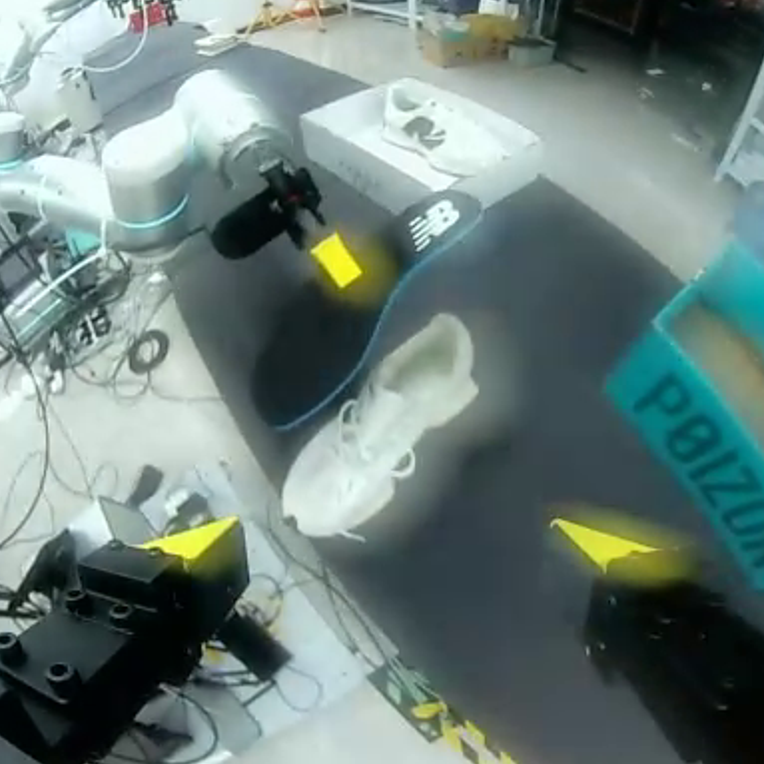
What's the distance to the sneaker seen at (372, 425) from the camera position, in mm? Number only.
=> 407
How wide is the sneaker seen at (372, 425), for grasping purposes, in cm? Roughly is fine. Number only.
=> 9
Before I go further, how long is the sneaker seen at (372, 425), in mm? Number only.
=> 277
